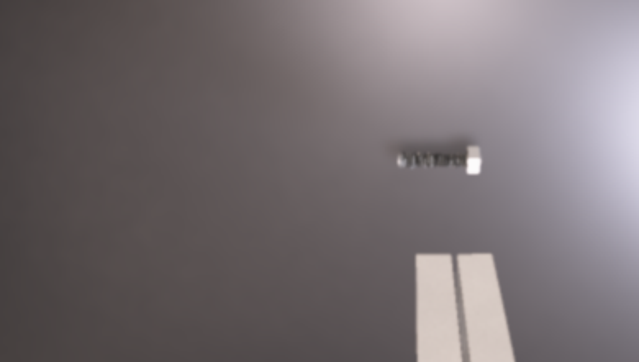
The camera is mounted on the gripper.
Q: How long would a straight line from the spot at pixel (394, 361) to the bolt at (444, 159) be? Measure in centimetres.
A: approx 11.6 cm
Q: What's the camera's distance to the bolt at (444, 159)? Measure in centimetres.
A: Its depth is about 17.7 cm.
Q: What's the depth of the spot at pixel (415, 215) in this frame? Measure in centimetres.
A: Its depth is about 19.8 cm.
Q: Which of the two, the spot at pixel (559, 125) or the spot at pixel (148, 348), is further from the camera?
A: It's the spot at pixel (148, 348).
Q: From the camera's viewpoint, is the spot at pixel (195, 208) closer in than the spot at pixel (77, 289)?
A: Yes
Q: Looking at this photo, what's the depth of the spot at pixel (503, 27)? Measure in centimetres.
A: Depth: 15.7 cm.
Q: Give the depth of the spot at pixel (394, 361) relative to the camera. Measure in centimetres.
A: It's 24.0 cm away.
